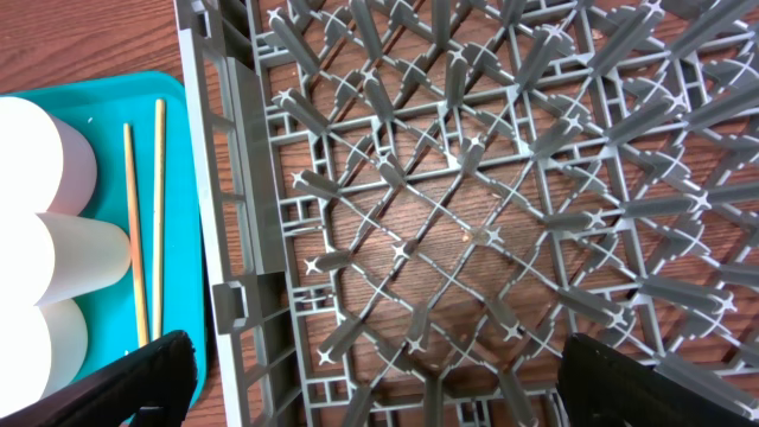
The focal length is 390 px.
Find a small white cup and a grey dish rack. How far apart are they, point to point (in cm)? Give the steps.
Small white cup: pixel (64, 253), depth: about 27.1 cm
Grey dish rack: pixel (696, 93), depth: about 26.6 cm
Difference across the image: about 45.9 cm
Depth difference = 27.1 - 26.6 = 0.5 cm
Total distance = sqrt(difference across the image^2 + depth difference^2) = sqrt(45.9^2 + 0.5^2) = 45.9 cm
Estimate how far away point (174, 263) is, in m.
0.341
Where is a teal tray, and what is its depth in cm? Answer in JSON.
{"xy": [99, 104], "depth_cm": 36.6}
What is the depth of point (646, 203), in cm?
23.6
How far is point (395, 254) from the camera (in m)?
0.303
